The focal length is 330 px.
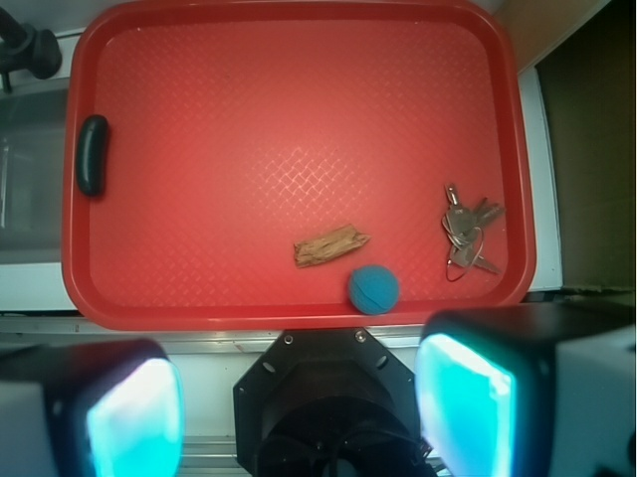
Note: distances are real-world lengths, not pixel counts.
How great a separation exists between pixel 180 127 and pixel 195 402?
0.797ft

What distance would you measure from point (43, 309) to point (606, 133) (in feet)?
1.668

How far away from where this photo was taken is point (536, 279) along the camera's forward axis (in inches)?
11.48

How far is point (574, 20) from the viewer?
215 mm

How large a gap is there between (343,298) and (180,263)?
14.4cm

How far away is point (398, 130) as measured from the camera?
0.966 feet

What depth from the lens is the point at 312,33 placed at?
299 mm

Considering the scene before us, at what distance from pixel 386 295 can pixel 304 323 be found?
0.070 metres

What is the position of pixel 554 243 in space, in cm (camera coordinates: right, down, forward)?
(23.7, 0.1, 29.4)

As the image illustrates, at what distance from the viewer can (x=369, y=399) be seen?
0.637 ft

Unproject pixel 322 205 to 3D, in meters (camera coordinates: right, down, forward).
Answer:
(0.018, -0.033, 0.289)

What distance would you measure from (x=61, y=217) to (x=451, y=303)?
357mm

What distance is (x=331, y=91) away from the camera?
11.64 inches

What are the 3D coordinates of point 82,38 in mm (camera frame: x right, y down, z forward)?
(-208, -194, 285)

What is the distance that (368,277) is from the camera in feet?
0.836

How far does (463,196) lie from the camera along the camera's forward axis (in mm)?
291

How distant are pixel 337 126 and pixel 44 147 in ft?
0.900

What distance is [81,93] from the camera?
0.921 ft
